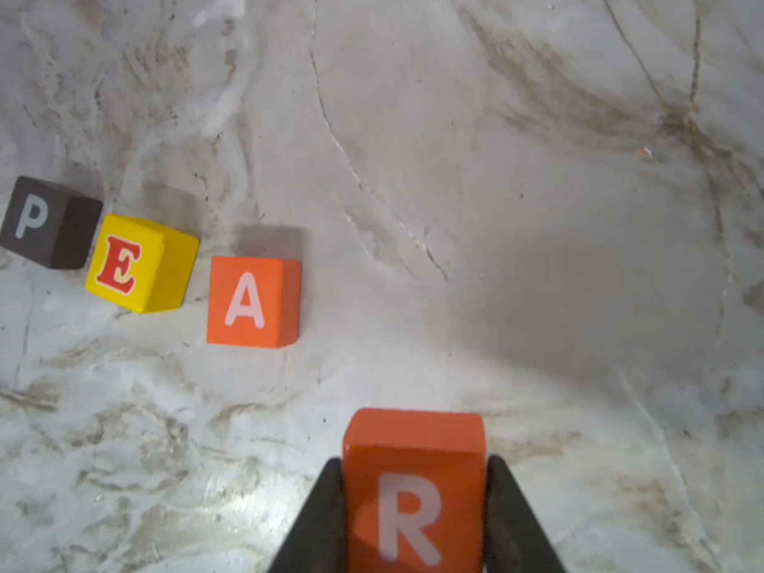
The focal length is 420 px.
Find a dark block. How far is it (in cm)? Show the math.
Pixel: (50, 220)
Opposite edges: (37, 262), (63, 186)
Apparent span = sqrt((63 - 37)^2 + (262 - 186)^2) = 80 px
Real span ≈ 3.0 cm
Distance = focal length * real span / apparent span = 420 * 3.0 / 80 = 15.8 cm
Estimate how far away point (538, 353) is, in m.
0.142
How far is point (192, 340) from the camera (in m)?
0.170
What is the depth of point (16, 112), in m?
0.197
